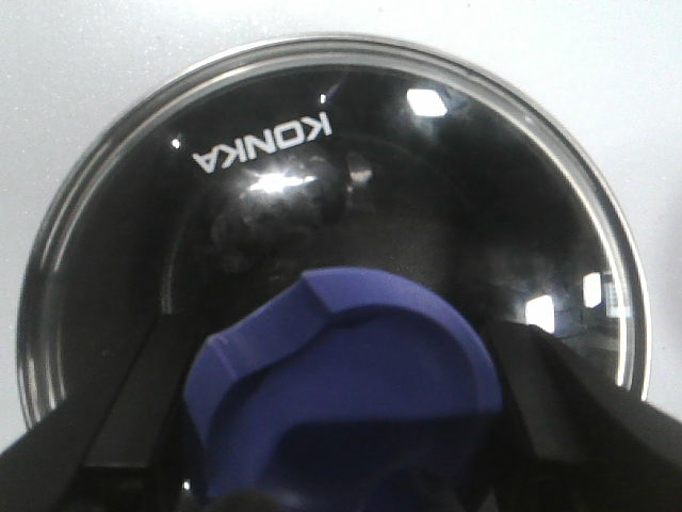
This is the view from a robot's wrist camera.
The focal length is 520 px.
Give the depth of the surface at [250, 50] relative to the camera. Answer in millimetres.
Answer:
Approximately 158 millimetres
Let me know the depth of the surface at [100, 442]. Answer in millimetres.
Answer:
Approximately 74 millimetres
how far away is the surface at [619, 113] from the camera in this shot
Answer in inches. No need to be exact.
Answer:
Approximately 9 inches
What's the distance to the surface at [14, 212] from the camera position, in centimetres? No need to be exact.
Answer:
Approximately 23 centimetres
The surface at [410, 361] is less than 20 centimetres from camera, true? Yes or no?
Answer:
Yes
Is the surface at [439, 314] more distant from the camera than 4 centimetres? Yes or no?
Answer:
Yes
